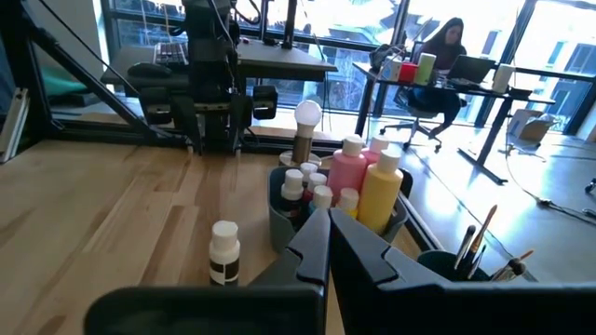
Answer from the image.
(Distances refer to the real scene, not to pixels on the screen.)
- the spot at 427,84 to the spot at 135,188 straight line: 7.5 feet.
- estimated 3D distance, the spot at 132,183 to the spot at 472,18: 13.2 feet.
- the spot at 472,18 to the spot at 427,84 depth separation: 3.6 feet.
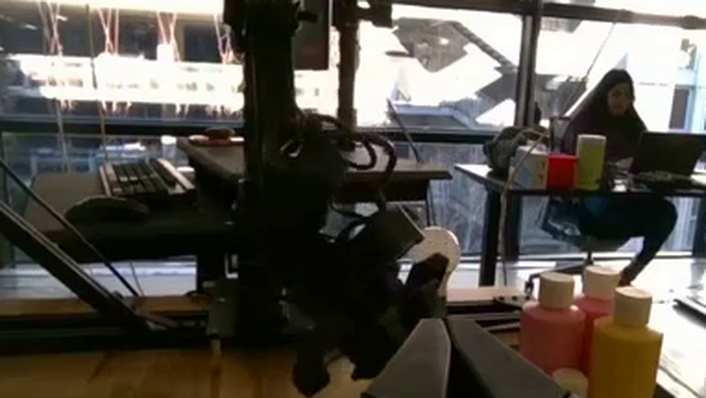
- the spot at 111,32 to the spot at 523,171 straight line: 7.8 feet.
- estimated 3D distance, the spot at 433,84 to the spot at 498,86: 1.3 feet.
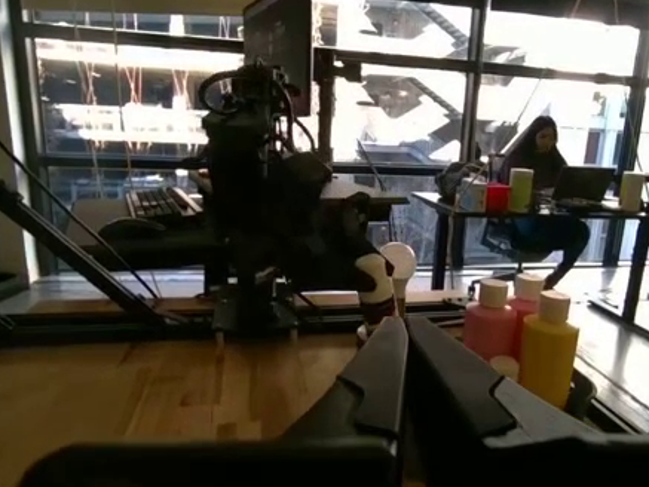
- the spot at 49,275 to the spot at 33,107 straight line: 3.7 feet.
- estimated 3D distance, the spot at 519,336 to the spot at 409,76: 11.1 feet.
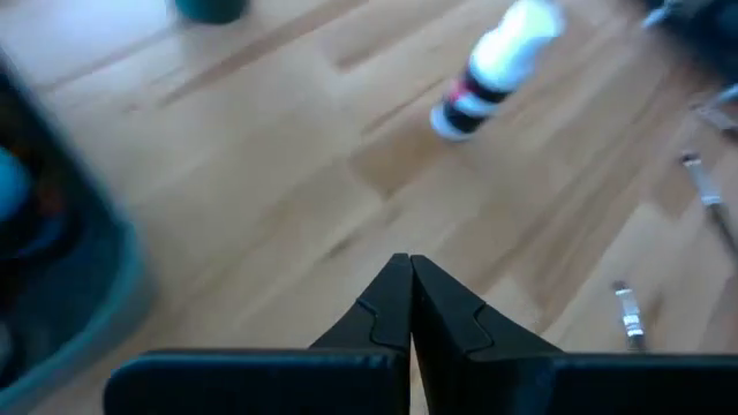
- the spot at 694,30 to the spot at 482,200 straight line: 1.1 feet.
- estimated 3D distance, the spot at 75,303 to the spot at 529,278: 0.9 feet.
